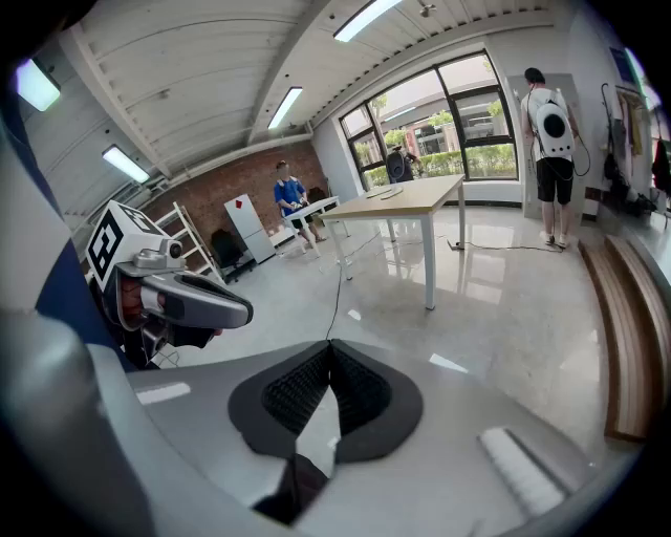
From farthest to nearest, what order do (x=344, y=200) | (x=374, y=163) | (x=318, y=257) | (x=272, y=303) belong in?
(x=344, y=200) → (x=374, y=163) → (x=318, y=257) → (x=272, y=303)

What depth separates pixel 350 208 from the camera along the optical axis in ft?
3.80

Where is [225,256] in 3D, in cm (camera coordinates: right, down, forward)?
(-230.0, -15.8, 296.7)

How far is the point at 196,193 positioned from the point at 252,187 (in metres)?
1.26

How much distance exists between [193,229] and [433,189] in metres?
3.92

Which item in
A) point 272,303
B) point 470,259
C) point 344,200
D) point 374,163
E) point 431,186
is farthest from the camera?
point 344,200

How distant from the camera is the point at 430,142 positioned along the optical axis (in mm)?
2193

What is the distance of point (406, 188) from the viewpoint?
3.762 ft

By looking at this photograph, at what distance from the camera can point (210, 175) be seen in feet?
8.64

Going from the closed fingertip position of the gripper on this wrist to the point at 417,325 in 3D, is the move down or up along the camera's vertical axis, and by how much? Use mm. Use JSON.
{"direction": "down", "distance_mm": 345}

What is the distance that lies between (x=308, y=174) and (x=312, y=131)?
1.19m

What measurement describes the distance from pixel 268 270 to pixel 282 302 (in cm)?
123.4

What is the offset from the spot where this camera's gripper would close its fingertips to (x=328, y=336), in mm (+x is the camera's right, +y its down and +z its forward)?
(-31, 479, 987)

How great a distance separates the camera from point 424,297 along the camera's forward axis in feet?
3.50

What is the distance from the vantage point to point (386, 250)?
6.128ft

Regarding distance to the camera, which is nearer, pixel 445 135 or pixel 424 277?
pixel 424 277

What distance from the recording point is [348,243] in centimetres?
243.9

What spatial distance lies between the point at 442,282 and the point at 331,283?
1.06 metres

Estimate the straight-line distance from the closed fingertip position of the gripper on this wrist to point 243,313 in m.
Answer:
0.08

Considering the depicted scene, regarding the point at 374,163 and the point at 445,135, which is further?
the point at 374,163

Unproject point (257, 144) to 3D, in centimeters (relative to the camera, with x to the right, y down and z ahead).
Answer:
(-168.0, -263.0, 275.9)

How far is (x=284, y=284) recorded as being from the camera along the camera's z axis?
2021mm

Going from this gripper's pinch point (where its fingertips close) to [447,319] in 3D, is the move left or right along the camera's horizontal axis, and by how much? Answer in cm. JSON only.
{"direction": "right", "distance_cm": 72.9}

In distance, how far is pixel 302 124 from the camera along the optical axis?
3282 millimetres

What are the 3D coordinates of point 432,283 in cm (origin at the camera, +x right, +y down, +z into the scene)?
(58.5, 11.8, 84.0)

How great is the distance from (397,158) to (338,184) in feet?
7.42

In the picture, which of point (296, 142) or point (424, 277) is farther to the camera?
point (296, 142)
